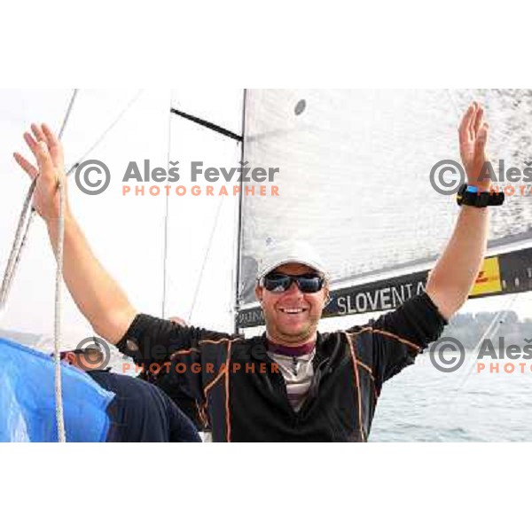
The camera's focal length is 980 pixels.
the black watch at x=479, y=198 range from camera: 2.29m.
measured depth of the black sunglasses at x=287, y=280: 2.26m.
d(the black sunglasses at x=287, y=280, the black watch at x=479, y=198): 0.49m.
